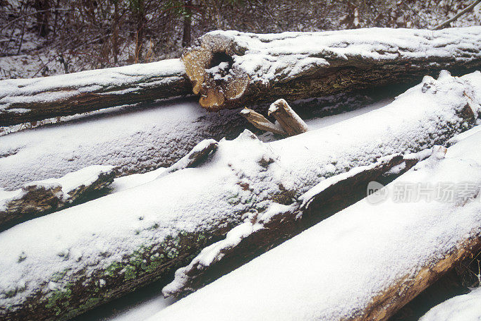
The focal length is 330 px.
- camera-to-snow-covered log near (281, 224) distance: 1.29 m.
